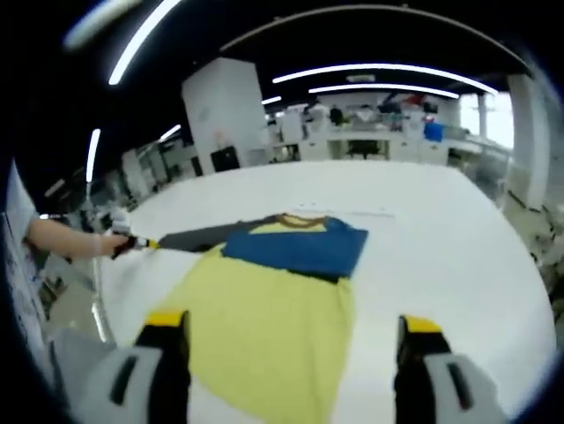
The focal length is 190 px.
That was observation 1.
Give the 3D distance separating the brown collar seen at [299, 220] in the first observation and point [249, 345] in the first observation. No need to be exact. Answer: Somewhere around 32 cm.
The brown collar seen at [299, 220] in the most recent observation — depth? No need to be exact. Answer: 47 cm, roughly.
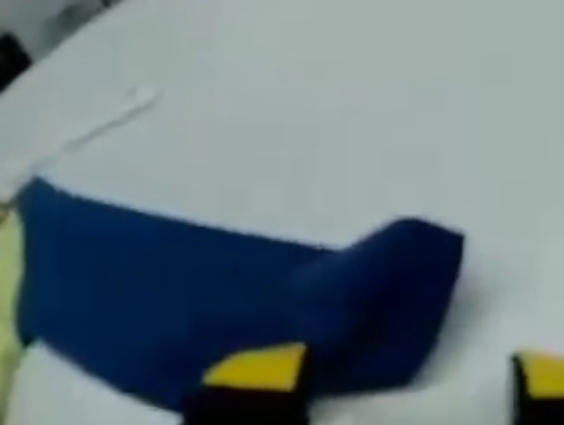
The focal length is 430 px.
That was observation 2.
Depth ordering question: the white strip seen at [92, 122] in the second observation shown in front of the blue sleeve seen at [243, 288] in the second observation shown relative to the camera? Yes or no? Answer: no
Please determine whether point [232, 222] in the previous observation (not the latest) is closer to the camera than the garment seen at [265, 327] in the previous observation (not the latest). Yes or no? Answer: no
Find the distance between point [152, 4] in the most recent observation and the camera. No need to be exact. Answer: 70 cm from the camera.
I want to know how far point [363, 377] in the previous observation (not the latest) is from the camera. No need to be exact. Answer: The camera is 16 cm from point [363, 377] in the previous observation (not the latest).
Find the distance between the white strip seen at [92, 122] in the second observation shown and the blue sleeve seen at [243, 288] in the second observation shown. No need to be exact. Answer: Around 35 cm.
